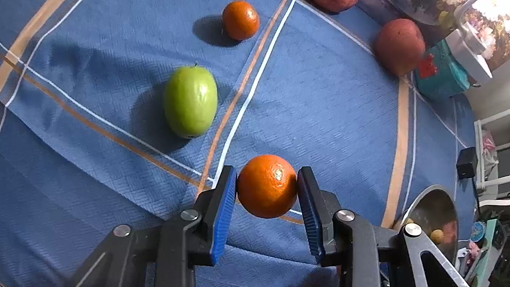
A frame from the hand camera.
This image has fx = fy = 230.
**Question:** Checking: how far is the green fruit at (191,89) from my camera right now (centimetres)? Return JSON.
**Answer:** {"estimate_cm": 14.2}

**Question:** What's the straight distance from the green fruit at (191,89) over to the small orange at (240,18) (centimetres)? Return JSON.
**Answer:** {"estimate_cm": 8.2}

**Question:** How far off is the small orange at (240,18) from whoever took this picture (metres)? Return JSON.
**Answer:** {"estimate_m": 0.183}

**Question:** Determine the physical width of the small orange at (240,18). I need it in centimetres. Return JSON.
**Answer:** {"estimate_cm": 3.1}

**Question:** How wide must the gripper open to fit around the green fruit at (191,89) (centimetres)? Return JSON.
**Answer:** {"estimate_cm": 3.7}

